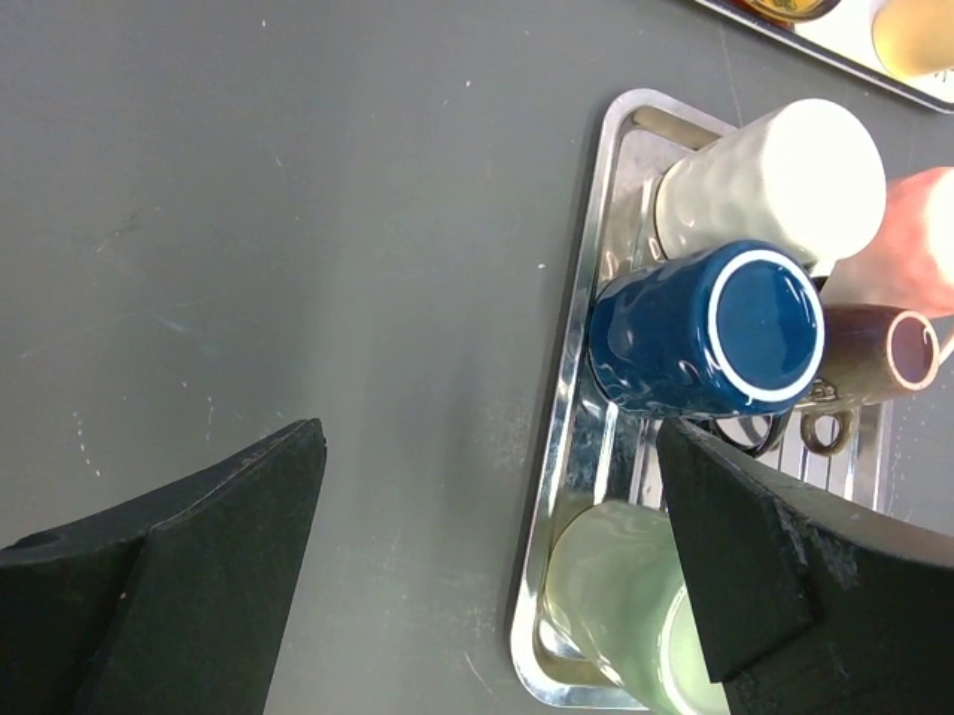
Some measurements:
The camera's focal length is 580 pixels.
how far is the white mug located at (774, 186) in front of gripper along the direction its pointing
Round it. Roughly 0.16 m
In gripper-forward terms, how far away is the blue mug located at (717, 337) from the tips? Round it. Roughly 0.09 m
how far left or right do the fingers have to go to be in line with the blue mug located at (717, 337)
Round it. Right by 0.10 m
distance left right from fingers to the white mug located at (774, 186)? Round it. Right by 0.14 m
